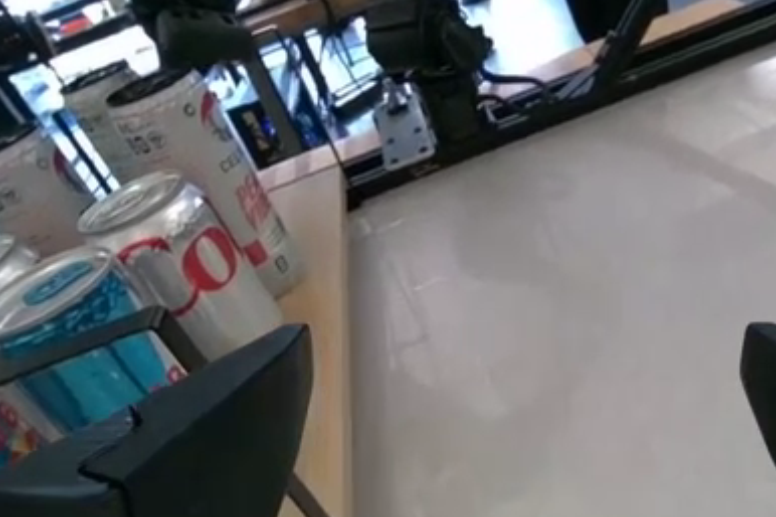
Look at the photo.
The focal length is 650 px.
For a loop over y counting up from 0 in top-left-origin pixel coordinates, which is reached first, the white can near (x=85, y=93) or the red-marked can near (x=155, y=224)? the white can
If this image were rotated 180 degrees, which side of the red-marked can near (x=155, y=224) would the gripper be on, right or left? left
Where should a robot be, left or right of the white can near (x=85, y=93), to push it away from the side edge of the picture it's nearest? left
